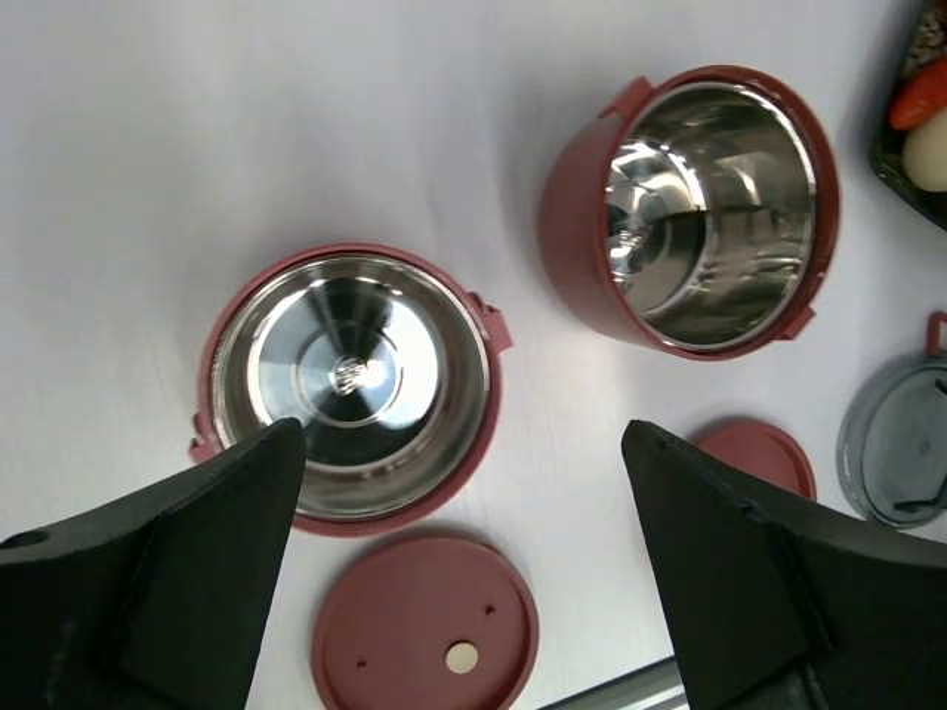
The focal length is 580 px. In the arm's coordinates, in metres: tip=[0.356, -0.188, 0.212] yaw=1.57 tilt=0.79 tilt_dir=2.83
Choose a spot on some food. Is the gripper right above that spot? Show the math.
Food: pixel (922, 141)
Going straight down, the gripper lands at: (369, 353)
Gap right in the picture ≈ 0.381 m
Gap up in the picture ≈ 0.145 m
Picture right, in the arm's axes = (cos(yaw), sin(yaw)) = (cos(1.57), sin(1.57)) = (0.001, 1.000)
Picture up, in the arm's axes = (-sin(yaw), cos(yaw)) = (-1.000, 0.001)
Move = gap right × picture right + gap up × picture up = 0.381 × (0.001, 1.000) + 0.145 × (-1.000, 0.001) = (-0.145, 0.381) m
New position = tip + move = (0.356, -0.188) + (-0.145, 0.381) = (0.211, 0.193) m
Length of the move = √((-0.145)² + 0.381²) = 0.408 m
Lined up (within 0.02 m)? 0.408 ≥ 0.02, so no
